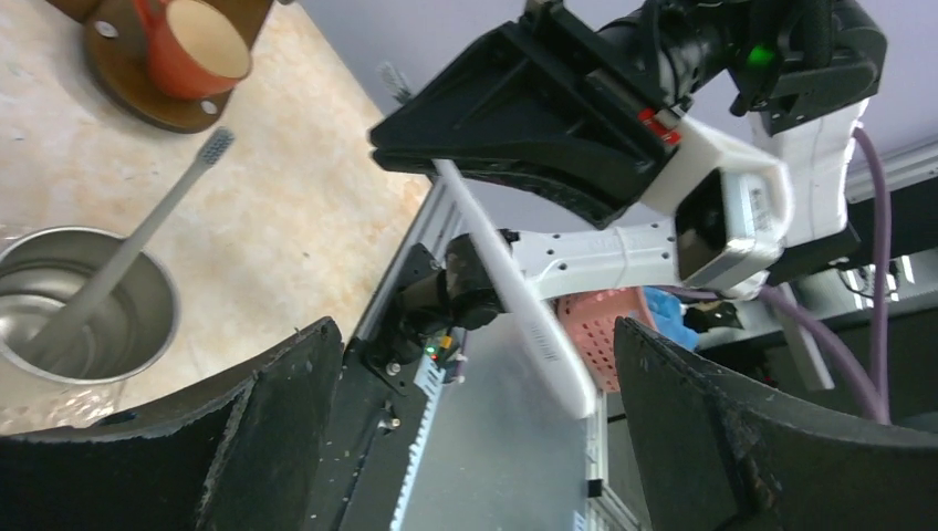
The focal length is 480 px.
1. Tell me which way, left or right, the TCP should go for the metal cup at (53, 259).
left
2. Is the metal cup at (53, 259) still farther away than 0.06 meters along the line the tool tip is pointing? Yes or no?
Yes.
